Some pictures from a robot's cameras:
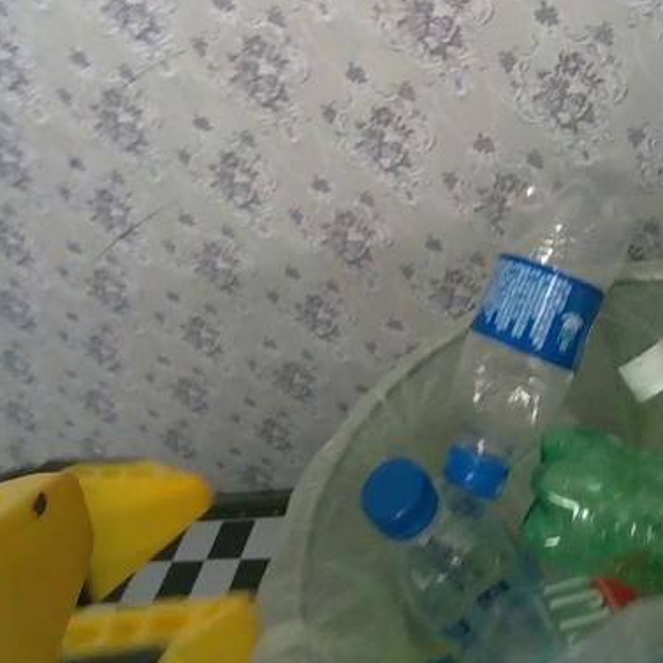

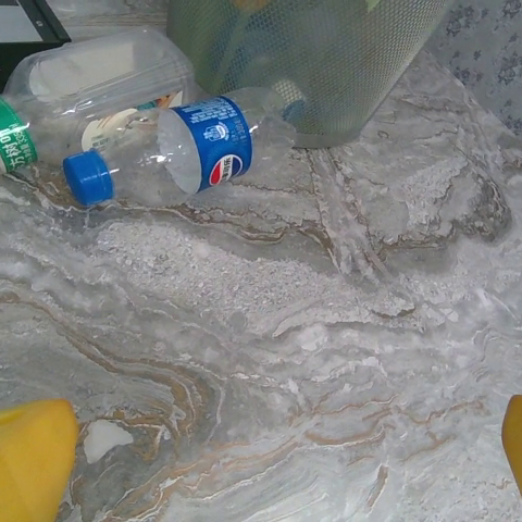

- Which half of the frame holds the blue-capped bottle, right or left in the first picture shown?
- Right.
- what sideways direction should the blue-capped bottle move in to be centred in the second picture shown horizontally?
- Right.
